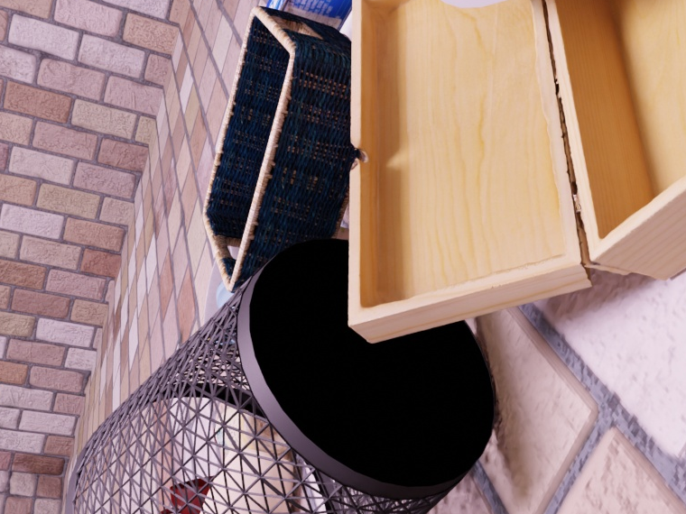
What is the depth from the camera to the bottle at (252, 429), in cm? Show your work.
Edges: (216, 427), (289, 448)
Actual span across the view ~ 8.0 cm
Apparent span = sqrt((289 - 216)**2 + (448 - 427)**2) = 76 px
Focal length ~ 830 px
Distance from the camera = focal length * actual span / apparent span = 830 * 8.0 / 76 = 87.4 cm
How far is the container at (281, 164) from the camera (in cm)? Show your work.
Edges: (305, 17), (233, 289)
Actual span across the view ~ 21.4 cm
Apparent span = sqrt((305 - 233)**2 + (289 - 17)**2) = 281 px
Distance from the camera = focal length * actual span / apparent span = 830 * 21.4 / 281 = 63.2 cm
